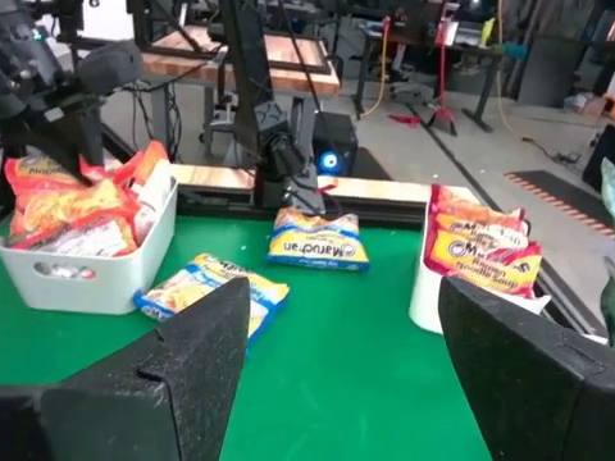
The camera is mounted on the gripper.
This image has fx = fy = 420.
[INFO] nearer item, the point at (x=566, y=309) vs the point at (x=579, y=215): point at (x=566, y=309)
[INFO] camera-to-point at (x=427, y=23) distance (m): 3.53
[INFO] distance from camera to the point at (x=560, y=397) (m): 0.06
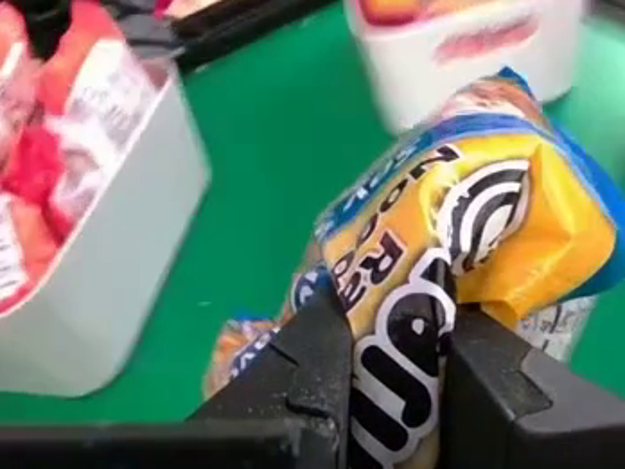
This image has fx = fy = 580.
[INFO] nearer item, the point at (x=119, y=340) vs the point at (x=58, y=279): point at (x=58, y=279)
[INFO] camera-to-point at (x=609, y=245) distance (m): 0.09
[INFO] distance from camera to the point at (x=171, y=300) (m): 0.34
